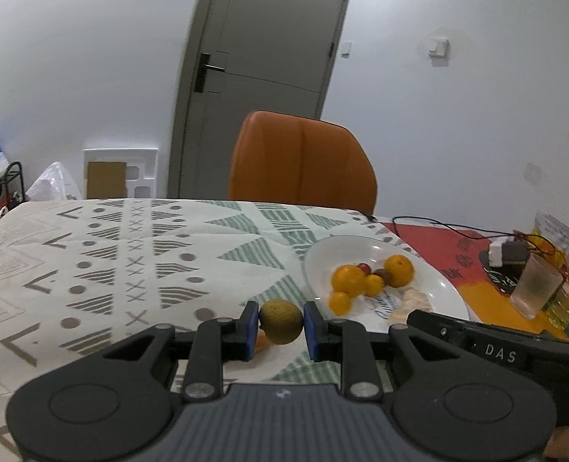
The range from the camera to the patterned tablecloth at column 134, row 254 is 0.294 m.
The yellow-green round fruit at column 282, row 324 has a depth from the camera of 0.125 m.
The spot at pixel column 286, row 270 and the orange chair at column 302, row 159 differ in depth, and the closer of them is the spot at pixel column 286, row 270.
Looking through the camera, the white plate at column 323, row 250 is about 0.333 m away.
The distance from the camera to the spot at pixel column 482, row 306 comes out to 0.364 m.
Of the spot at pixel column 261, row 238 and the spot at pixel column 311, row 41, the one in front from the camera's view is the spot at pixel column 261, row 238.
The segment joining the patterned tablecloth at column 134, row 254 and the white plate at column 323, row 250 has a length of 0.224 m.
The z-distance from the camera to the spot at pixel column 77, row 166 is 1.279 m.
